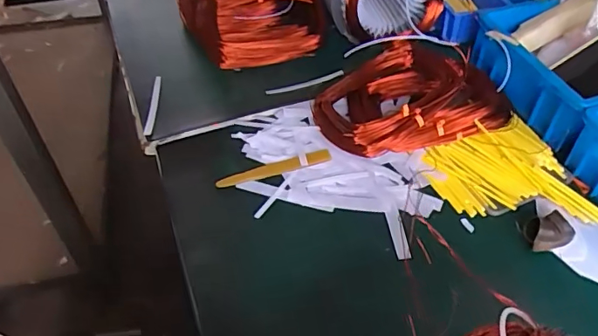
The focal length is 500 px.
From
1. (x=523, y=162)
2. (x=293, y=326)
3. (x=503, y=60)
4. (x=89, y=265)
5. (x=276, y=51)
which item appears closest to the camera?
(x=293, y=326)

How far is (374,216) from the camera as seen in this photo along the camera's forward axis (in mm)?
520

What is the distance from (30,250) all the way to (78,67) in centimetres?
62.9

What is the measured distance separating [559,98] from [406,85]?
0.18 meters

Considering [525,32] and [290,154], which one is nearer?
[290,154]

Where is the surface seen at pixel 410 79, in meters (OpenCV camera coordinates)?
(0.144, -0.113, 0.636)

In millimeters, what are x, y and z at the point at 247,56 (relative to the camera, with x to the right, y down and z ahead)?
(-69, -151, 676)

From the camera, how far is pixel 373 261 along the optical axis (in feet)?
1.62

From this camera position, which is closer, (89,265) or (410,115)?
(410,115)

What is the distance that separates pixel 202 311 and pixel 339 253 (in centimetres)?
14.0

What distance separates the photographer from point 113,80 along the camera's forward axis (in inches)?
69.43

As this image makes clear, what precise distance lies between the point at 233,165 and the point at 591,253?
0.39 metres

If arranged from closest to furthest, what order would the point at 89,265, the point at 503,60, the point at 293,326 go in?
the point at 293,326
the point at 503,60
the point at 89,265

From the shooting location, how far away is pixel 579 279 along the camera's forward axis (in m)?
0.47

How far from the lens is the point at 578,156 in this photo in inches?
21.52

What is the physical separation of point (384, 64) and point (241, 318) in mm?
351

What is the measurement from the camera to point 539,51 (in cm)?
65.3

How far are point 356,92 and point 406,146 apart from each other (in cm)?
10.3

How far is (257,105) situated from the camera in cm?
62.6

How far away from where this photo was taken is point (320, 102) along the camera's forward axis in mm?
605

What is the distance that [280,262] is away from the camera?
50.2cm

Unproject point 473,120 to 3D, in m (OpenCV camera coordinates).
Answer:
(0.204, -0.055, 0.576)

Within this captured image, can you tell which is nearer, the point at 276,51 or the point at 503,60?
the point at 503,60
